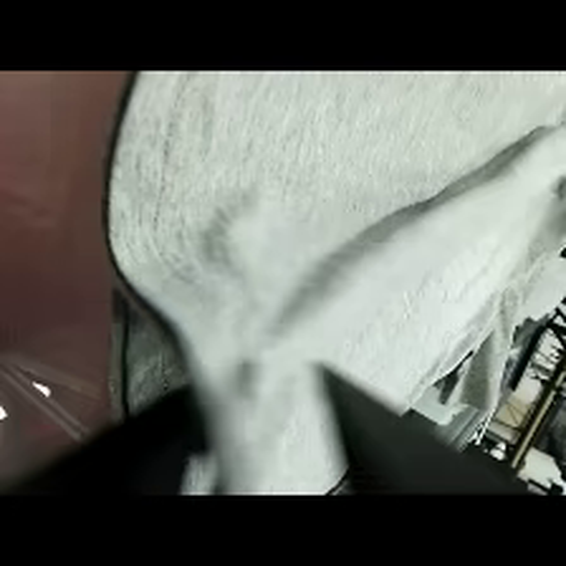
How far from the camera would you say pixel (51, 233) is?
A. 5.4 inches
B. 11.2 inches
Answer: A. 5.4 inches
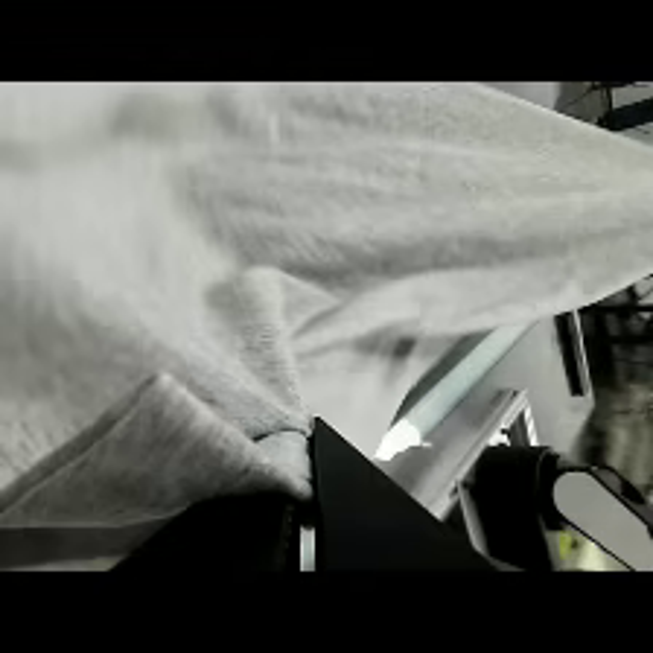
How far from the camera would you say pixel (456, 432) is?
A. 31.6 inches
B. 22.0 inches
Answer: A. 31.6 inches
